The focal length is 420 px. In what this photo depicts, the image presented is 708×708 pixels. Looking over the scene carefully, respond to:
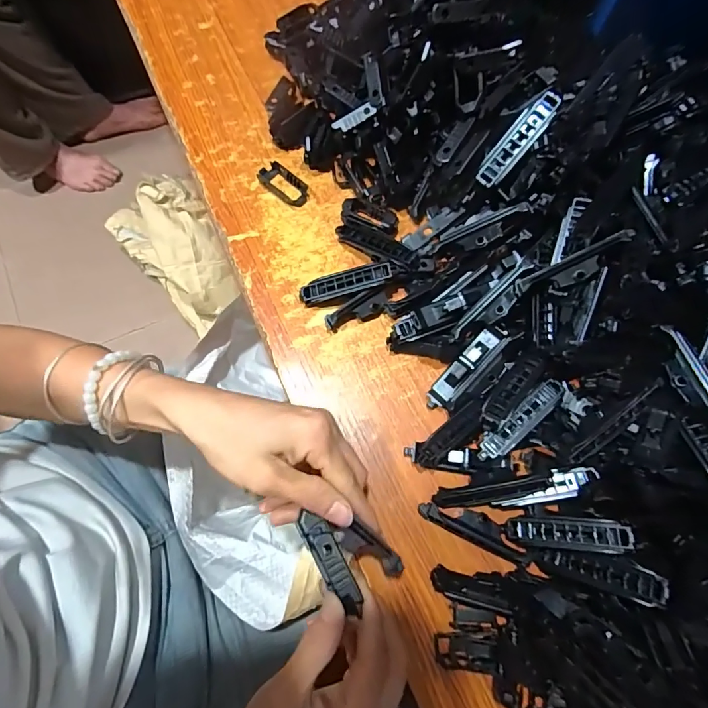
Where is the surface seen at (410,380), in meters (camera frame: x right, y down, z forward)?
(0.045, 0.021, 0.340)

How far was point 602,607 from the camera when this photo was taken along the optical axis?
0.263 meters

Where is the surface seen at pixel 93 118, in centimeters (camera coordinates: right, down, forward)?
(-62.0, -56.0, 100.6)

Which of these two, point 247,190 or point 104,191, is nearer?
point 247,190

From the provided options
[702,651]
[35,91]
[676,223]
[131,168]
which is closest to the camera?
[702,651]

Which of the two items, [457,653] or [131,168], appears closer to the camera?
[457,653]

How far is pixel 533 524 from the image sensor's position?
0.297 m

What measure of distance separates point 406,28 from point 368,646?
437mm

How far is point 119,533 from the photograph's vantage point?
13.01 inches

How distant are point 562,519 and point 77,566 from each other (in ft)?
1.063

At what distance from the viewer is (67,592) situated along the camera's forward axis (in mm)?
268

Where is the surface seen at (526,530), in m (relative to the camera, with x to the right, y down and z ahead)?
(0.121, 0.124, 0.298)

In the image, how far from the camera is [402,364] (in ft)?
1.127

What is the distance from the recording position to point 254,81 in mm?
429

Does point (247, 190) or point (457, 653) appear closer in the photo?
point (457, 653)

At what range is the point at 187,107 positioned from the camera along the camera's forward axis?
41.2 centimetres

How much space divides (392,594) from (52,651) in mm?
214

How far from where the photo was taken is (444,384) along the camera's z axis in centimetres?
32.8

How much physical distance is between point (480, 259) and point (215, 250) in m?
0.620

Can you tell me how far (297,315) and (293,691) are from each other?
0.246 meters

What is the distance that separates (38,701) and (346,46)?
52.0cm

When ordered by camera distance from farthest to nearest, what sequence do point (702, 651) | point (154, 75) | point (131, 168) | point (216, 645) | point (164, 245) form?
point (131, 168)
point (164, 245)
point (154, 75)
point (216, 645)
point (702, 651)

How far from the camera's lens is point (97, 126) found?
3.372 feet
